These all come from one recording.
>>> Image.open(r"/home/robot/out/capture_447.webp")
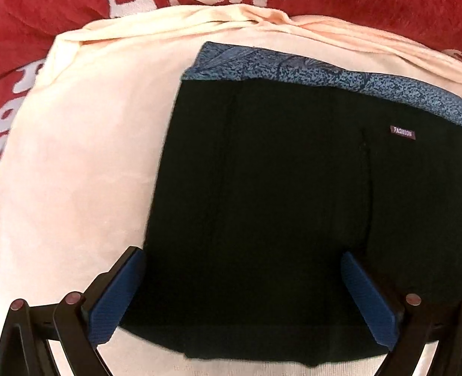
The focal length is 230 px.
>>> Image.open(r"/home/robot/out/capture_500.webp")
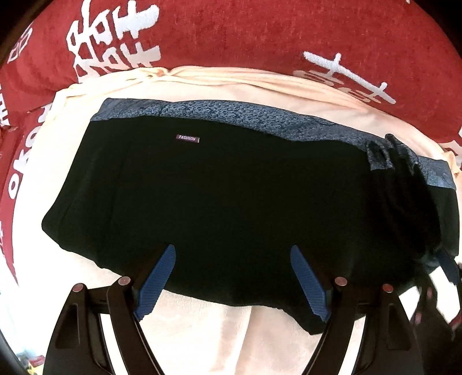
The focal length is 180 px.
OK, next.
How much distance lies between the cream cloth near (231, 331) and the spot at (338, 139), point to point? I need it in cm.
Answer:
23.1
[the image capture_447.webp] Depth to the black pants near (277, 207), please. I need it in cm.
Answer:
12.4
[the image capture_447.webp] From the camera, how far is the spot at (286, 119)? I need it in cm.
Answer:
12.8
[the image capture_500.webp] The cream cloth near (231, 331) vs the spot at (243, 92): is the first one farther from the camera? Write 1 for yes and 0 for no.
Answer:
0
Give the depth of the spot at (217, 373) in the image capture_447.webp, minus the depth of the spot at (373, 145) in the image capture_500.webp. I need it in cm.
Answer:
-5.1
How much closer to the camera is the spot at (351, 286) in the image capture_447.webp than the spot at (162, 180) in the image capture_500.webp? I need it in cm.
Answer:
5.6
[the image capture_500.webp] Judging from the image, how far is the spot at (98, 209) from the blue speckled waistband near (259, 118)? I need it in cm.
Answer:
19.0
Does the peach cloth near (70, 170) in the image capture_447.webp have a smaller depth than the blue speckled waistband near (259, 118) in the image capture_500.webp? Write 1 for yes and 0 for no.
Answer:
1
